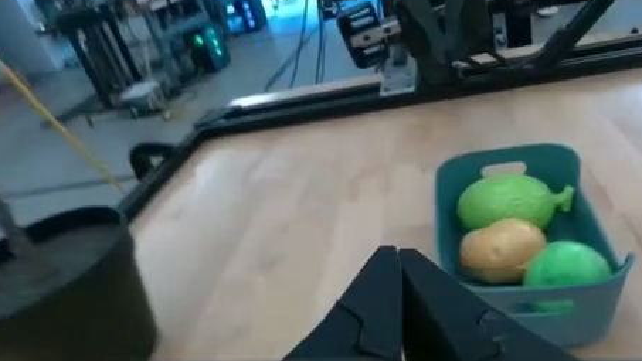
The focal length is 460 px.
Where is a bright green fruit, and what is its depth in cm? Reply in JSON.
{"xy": [513, 196], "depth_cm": 33.1}
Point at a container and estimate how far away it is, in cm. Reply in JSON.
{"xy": [576, 327], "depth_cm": 24.8}
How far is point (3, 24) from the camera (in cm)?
511.3
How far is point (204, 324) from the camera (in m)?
0.353
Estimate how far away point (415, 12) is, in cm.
37.7
